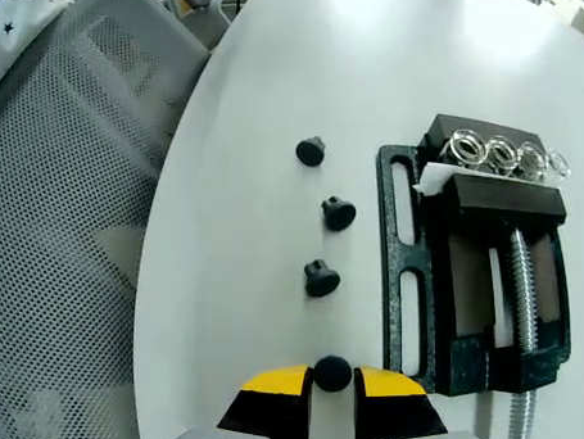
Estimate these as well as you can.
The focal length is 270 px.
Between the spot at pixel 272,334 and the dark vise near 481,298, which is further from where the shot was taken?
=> The spot at pixel 272,334
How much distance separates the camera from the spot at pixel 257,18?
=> 27.5 centimetres
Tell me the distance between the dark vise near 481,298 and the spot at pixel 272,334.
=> 10.8 centimetres
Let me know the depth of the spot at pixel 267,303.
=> 14.2 centimetres
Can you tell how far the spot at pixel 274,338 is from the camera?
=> 13.4 centimetres
